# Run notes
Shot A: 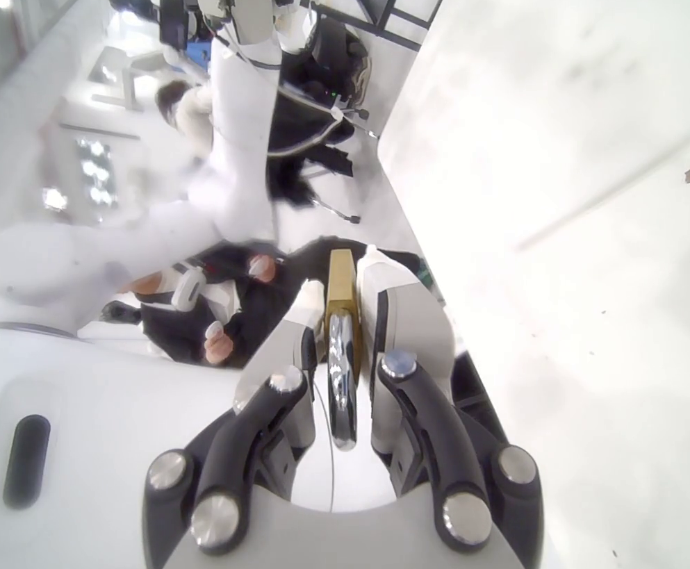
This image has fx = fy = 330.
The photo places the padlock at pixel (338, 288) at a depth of 4 inches.
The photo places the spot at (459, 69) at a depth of 16 inches.
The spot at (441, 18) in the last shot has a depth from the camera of 18 inches.
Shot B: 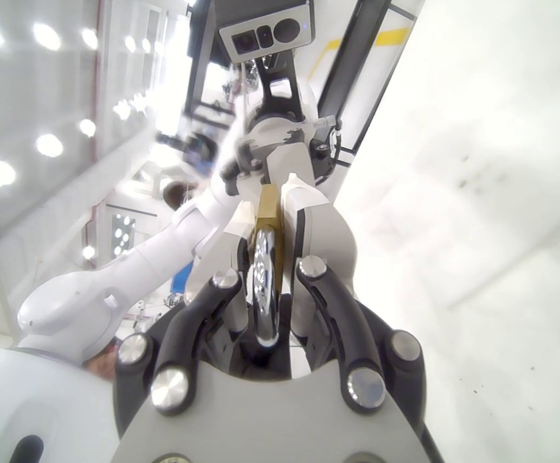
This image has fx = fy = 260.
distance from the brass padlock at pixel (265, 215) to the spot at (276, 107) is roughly 7 inches
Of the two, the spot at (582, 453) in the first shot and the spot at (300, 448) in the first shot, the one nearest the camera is the spot at (300, 448) in the first shot.
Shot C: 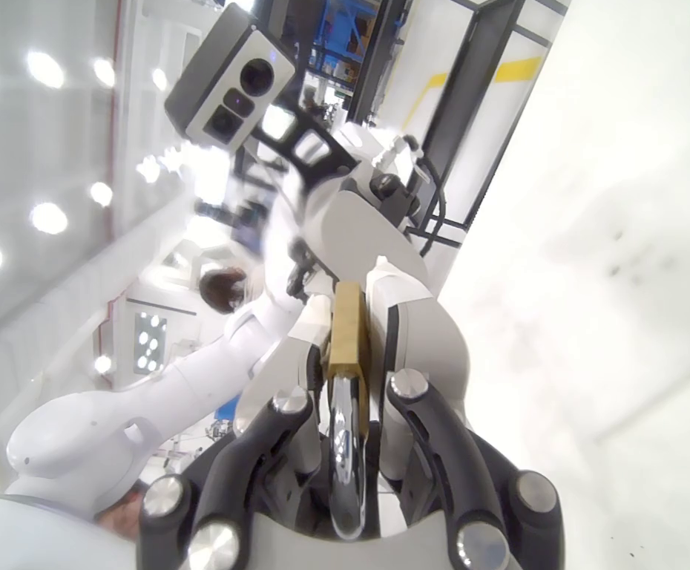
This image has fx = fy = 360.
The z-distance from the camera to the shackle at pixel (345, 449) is 4 inches.
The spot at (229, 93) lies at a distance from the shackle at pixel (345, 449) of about 7 inches.
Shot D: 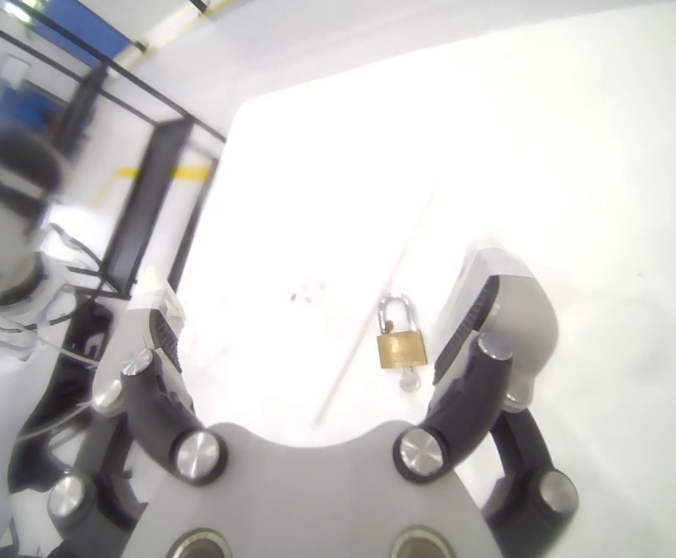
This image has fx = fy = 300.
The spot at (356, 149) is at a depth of 15 inches.
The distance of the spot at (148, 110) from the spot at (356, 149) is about 100 inches.
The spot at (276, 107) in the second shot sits 10 inches from the camera.
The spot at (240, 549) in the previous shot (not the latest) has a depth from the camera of 2 inches.
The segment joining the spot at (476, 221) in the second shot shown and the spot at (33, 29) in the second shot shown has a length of 186 inches.
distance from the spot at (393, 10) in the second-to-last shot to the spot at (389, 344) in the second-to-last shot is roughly 56 inches
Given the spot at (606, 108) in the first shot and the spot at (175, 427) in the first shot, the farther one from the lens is the spot at (175, 427) in the first shot.
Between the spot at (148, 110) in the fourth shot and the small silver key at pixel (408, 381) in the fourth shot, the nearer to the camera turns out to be the small silver key at pixel (408, 381) in the fourth shot.
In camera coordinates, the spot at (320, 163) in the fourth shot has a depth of 16 inches.
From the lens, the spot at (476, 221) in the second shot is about 11 inches away.
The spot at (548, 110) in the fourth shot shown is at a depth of 11 inches.
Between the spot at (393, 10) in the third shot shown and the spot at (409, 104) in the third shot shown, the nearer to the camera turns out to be the spot at (393, 10) in the third shot shown.
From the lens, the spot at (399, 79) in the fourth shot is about 15 inches away.
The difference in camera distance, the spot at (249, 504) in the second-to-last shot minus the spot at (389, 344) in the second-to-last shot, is -2 inches.
